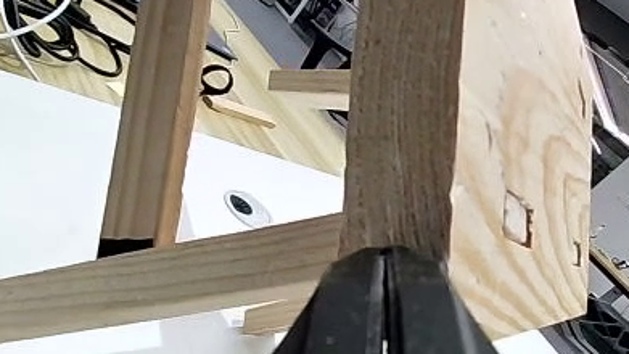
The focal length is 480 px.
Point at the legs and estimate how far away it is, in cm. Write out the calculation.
Pixel: (161, 90)
Edges: (125, 96), (194, 108)
Size in pixels = √((194 - 125)² + (108 - 96)²) = 70 px
Actual size ≈ 2.5 cm
Depth = focal length × actual size / size in pixels = 480 × 2.5 / 70 = 17.1 cm
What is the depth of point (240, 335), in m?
0.35
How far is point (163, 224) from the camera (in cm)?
15.8
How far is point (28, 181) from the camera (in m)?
0.32
